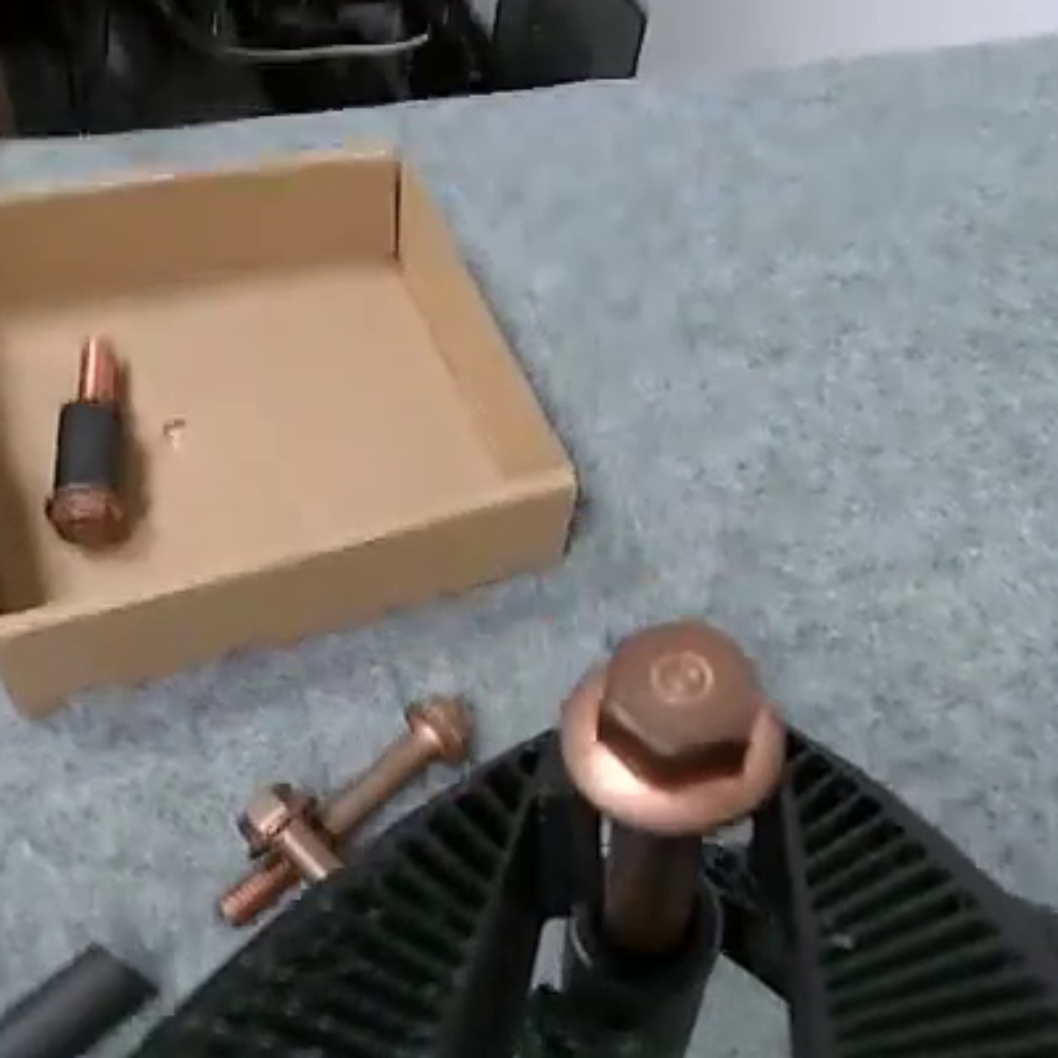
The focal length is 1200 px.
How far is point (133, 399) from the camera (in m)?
0.404
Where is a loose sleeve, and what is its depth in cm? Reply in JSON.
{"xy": [48, 1022], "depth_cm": 27.2}
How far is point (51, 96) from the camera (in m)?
1.454
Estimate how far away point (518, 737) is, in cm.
34.6
